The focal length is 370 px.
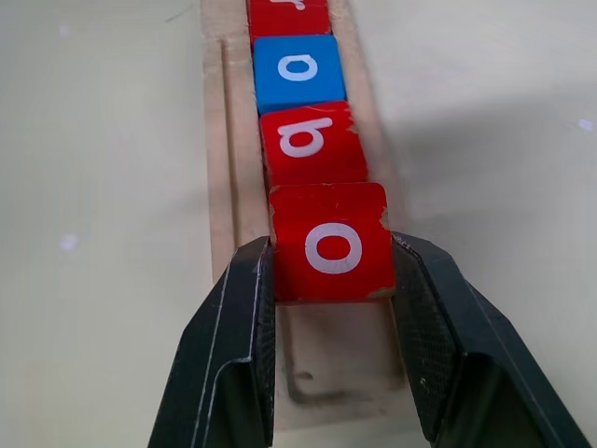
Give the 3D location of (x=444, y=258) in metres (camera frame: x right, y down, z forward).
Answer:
(0.031, 0.007, 0.077)

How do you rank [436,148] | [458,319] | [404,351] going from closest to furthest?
[458,319], [404,351], [436,148]

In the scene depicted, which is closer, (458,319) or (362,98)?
(458,319)

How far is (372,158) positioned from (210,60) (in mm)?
71

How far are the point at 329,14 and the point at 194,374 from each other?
0.139 meters

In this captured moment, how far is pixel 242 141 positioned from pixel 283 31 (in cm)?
4.9

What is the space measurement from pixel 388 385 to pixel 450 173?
0.069 metres

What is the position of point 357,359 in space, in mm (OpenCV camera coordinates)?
(17, 36, 98)

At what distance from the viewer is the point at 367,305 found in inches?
4.11

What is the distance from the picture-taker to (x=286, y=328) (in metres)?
0.102

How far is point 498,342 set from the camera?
59mm

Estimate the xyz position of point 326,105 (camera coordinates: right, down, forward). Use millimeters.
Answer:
(11, -39, 123)

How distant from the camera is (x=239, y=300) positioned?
0.069m

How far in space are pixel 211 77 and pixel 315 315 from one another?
0.304 feet

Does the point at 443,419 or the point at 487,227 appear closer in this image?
the point at 443,419

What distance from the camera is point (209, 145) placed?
0.125 meters

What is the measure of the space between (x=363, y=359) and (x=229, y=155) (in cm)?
7.5

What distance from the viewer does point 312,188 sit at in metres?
0.101

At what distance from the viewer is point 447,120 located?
0.416ft

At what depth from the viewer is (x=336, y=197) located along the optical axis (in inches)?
3.89

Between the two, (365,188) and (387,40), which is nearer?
(365,188)

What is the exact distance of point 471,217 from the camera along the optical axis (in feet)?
0.373

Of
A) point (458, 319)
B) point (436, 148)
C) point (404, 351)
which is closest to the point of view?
point (458, 319)
